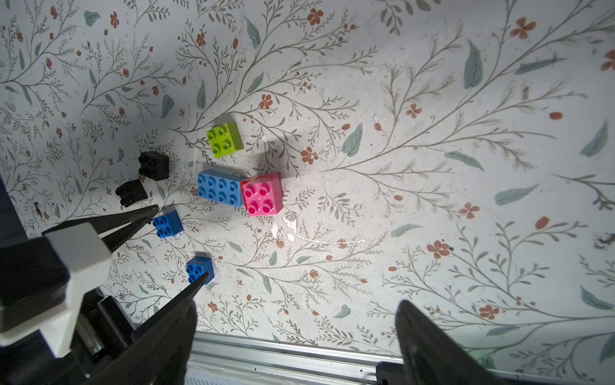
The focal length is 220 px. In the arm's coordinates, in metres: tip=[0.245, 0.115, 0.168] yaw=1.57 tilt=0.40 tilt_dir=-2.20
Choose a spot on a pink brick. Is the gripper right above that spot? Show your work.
Pink brick: at (261, 189)
Where the gripper would land: (346, 203)
Offset right in the image ≈ -0.074 m
Offset up in the image ≈ 0.023 m
Image right, in the arm's axes = (cos(yaw), sin(yaw)) = (cos(1.57), sin(1.57)) = (0.001, 1.000)
Image up, in the arm's axes = (-sin(yaw), cos(yaw)) = (-1.000, 0.001)
Move = offset right × image right + offset up × image up = -0.074 × (0.001, 1.000) + 0.023 × (-1.000, 0.001) = (-0.023, -0.074) m
Target = tip + move = (0.245, 0.115) + (-0.023, -0.074) = (0.222, 0.041) m
Distance to move = √((-0.023)² + (-0.074)²) = 0.077 m
Lined up (within 0.02 m)? 0.077 ≥ 0.02, so no
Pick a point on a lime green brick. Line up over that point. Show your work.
Lime green brick: at (225, 139)
Where the gripper would land: (346, 203)
Offset right in the image ≈ -0.141 m
Offset up in the image ≈ 0.065 m
Image right, in the arm's axes = (cos(yaw), sin(yaw)) = (cos(1.57), sin(1.57)) = (0.001, 1.000)
Image up, in the arm's axes = (-sin(yaw), cos(yaw)) = (-1.000, 0.001)
Move = offset right × image right + offset up × image up = -0.141 × (0.001, 1.000) + 0.065 × (-1.000, 0.001) = (-0.065, -0.141) m
Target = tip + move = (0.245, 0.115) + (-0.065, -0.141) = (0.180, -0.026) m
Distance to move = √((-0.065)² + (-0.141)²) = 0.155 m
Lined up to begin with (within 0.02 m)? 0.155 ≥ 0.02, so no
